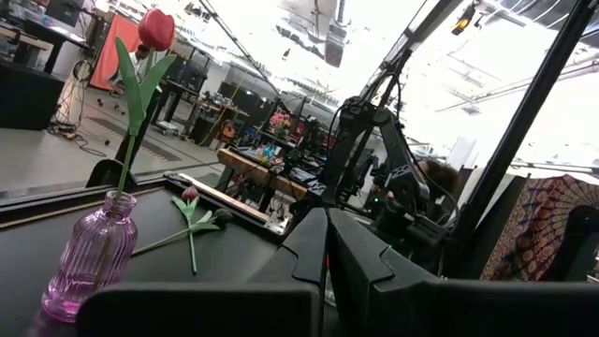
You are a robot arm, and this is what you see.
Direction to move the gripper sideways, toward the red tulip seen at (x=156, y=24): left.
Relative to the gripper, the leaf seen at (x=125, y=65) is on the left.
